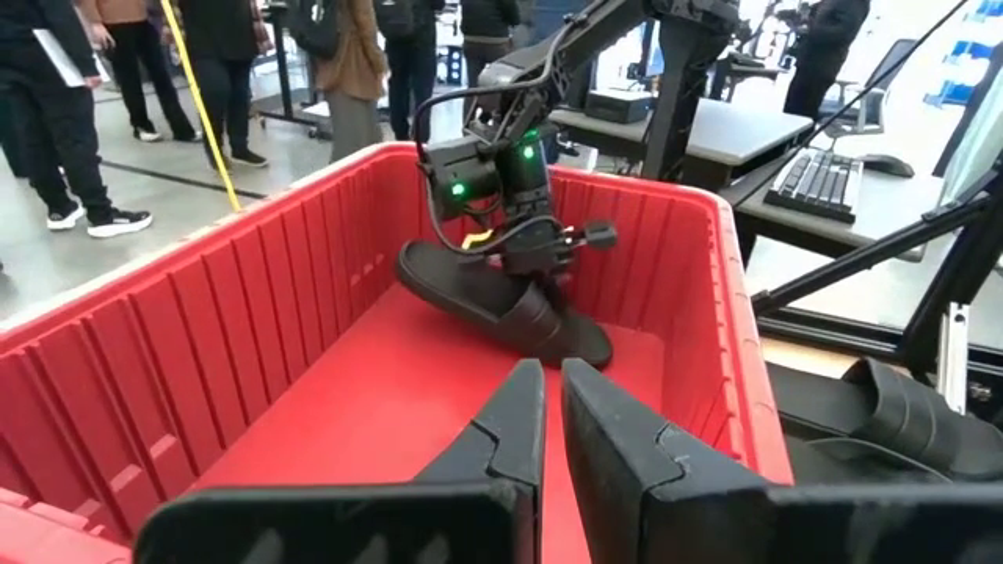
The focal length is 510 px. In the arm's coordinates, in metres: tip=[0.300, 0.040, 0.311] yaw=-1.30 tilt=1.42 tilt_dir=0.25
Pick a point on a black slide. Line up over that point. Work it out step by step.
Black slide: pixel (517, 315)
Spot straight below the gripper: below the picture
Error right in the picture ≈ 0.025 m
Error up in the picture ≈ 0.374 m
Picture right, in the arm's axes = (cos(yaw), sin(yaw)) = (cos(-1.30), sin(-1.30)) = (0.267, -0.964)
Picture up, in the arm's axes = (-sin(yaw), cos(yaw)) = (0.964, 0.267)
Move = error right × picture right + error up × picture up = 0.025 × (0.267, -0.964) + 0.374 × (0.964, 0.267) = (0.367, 0.076) m
New position = tip + move = (0.300, 0.040) + (0.367, 0.076) = (0.667, 0.116) m
Length of the move = √(0.367² + 0.076²) = 0.375 m
Lined up before moving (within 0.02 m)? 0.375 ≥ 0.02, so no
